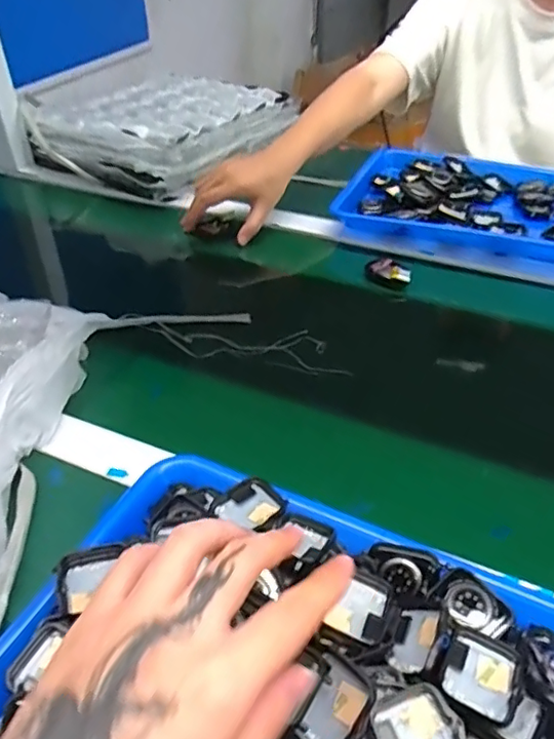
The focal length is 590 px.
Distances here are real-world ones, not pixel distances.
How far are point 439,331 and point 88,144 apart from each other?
0.647 meters

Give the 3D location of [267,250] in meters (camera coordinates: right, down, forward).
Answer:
(-0.012, -0.151, 0.751)

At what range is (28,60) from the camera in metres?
1.400

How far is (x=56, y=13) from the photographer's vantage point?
1.461m

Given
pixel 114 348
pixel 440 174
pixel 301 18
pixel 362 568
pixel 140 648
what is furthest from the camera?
pixel 301 18

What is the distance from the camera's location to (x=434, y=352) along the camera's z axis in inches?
41.80

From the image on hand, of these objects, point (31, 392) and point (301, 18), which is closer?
point (31, 392)

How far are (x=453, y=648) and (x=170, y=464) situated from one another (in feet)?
0.715

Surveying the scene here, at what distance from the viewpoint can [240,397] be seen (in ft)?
2.078

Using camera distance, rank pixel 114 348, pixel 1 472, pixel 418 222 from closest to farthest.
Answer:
pixel 1 472 → pixel 114 348 → pixel 418 222

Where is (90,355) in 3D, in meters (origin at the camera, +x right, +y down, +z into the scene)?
(-0.179, -0.013, 0.565)

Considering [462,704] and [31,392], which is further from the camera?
[31,392]

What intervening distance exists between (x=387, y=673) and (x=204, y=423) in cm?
36.6

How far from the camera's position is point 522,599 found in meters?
0.346

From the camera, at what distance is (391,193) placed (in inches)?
30.04

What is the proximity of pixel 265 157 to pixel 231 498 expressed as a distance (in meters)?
0.482

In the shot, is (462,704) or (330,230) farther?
(330,230)

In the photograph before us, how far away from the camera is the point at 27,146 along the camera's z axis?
886 mm

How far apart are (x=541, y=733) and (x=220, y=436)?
1.359 feet

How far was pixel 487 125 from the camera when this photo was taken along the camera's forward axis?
0.958 meters

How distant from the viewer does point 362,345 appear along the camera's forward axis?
1.033m

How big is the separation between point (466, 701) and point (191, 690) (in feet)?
0.536

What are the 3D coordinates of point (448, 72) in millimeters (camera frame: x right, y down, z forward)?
(273, -472, 937)
